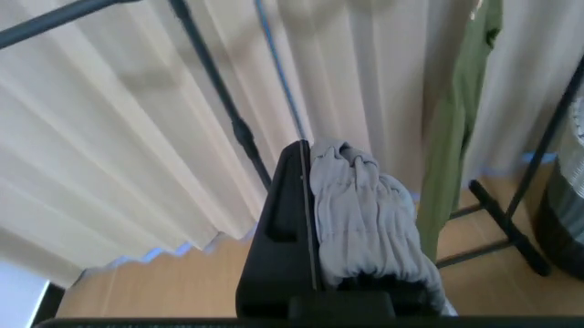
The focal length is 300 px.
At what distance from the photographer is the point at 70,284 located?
1.545 m

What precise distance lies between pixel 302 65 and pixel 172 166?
0.592 metres

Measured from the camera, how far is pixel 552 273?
1.005 metres

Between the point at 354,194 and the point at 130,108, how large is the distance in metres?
0.912

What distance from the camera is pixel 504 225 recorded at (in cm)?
113.1

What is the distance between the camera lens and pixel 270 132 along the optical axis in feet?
3.377

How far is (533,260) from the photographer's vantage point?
1.038 m

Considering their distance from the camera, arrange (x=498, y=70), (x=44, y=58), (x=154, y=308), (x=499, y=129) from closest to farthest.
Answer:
(x=44, y=58)
(x=498, y=70)
(x=499, y=129)
(x=154, y=308)

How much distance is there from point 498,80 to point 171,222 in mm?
1303

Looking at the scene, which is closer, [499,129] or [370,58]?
[370,58]

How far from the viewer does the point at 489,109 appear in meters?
1.036

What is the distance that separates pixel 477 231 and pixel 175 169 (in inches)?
46.17

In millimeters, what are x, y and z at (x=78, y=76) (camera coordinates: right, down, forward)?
(-557, -234, 794)

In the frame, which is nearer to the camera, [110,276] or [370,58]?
[370,58]

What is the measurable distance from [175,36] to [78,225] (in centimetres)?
102.8

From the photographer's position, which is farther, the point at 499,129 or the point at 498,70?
the point at 499,129

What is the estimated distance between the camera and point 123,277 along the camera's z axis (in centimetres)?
154.6

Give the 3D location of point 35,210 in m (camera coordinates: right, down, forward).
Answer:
(-0.994, 0.183, 1.169)

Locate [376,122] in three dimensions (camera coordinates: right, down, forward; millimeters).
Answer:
(304, -143, 1040)

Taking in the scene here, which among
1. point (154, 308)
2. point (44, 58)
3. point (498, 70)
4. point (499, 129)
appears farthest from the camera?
point (154, 308)

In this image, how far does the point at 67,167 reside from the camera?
100.1 centimetres

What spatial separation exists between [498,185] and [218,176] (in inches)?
45.34

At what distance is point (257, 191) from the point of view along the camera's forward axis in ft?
3.812
